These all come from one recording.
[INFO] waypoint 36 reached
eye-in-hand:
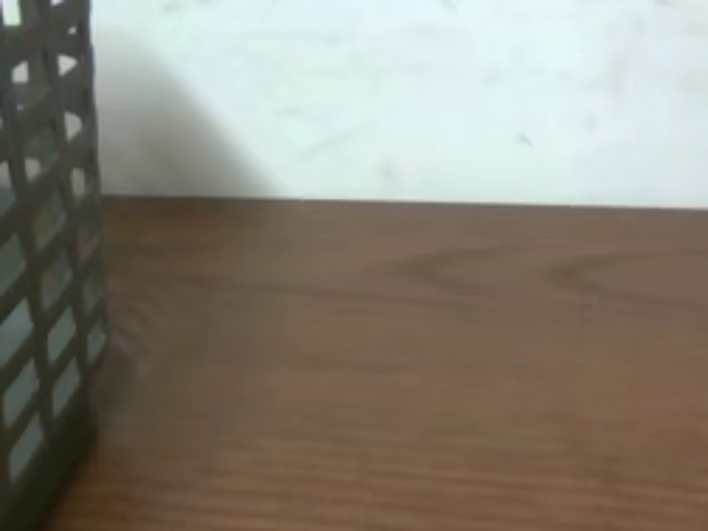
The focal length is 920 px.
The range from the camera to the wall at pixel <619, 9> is 55.9 centimetres.
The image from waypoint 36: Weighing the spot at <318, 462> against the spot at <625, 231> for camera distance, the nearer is the spot at <318, 462>.
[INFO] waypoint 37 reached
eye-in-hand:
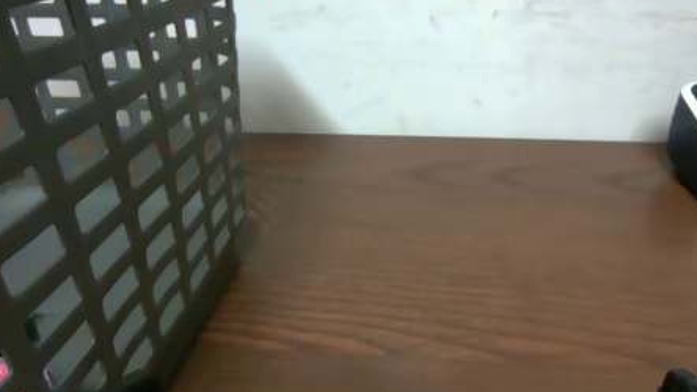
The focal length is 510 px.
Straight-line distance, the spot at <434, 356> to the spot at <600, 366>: 10.4 centimetres.
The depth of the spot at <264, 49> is 60.9 centimetres.
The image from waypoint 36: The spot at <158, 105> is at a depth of 62.3 centimetres.
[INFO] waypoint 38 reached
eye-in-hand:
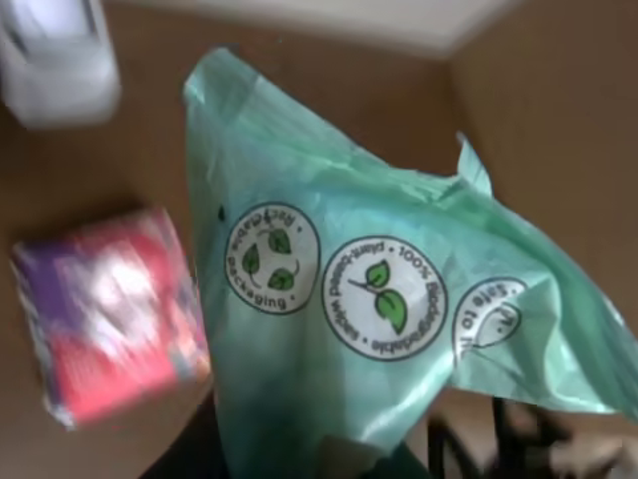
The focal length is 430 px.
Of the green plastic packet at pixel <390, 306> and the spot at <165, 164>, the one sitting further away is the spot at <165, 164>.
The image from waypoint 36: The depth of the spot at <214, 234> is 59.2 centimetres.
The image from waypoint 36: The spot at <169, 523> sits 35.5 centimetres from the camera.
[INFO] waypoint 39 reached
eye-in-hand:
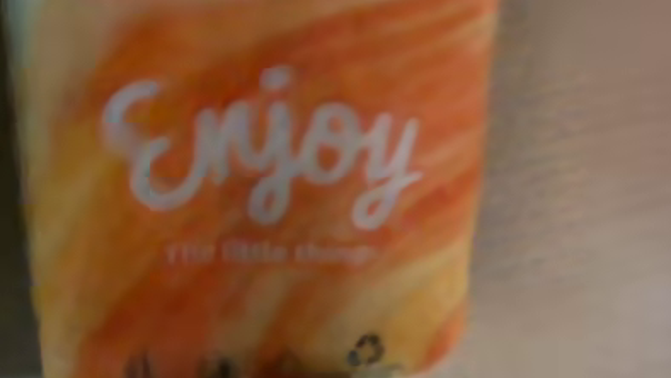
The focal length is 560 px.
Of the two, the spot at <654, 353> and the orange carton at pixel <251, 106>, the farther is the spot at <654, 353>.
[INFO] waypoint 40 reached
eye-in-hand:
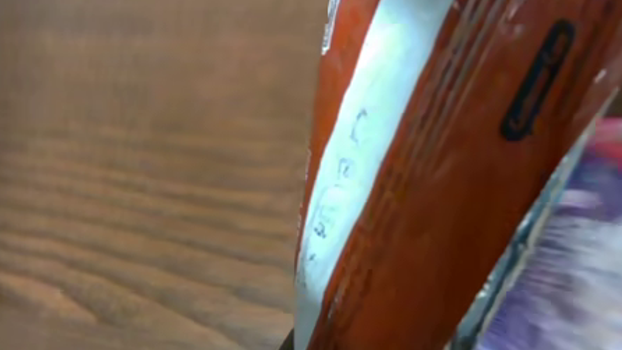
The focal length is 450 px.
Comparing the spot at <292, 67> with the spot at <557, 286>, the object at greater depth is the spot at <292, 67>.
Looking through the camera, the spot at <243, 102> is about 21.7 centimetres away.
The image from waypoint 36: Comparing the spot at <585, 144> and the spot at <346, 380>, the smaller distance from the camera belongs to the spot at <346, 380>.
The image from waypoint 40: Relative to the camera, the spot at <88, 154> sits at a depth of 23.6 centimetres.
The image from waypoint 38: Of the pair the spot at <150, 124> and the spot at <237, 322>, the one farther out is the spot at <150, 124>.
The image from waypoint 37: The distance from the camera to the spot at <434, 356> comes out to 31.6 centimetres.
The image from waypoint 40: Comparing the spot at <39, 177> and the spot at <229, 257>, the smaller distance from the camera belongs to the spot at <229, 257>.
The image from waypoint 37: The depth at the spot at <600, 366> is 29.5 centimetres.
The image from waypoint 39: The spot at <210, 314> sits 6.1 centimetres from the camera.
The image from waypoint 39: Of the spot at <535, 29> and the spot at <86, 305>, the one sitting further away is the spot at <535, 29>.
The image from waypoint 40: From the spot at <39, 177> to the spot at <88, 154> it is 3.1 centimetres.
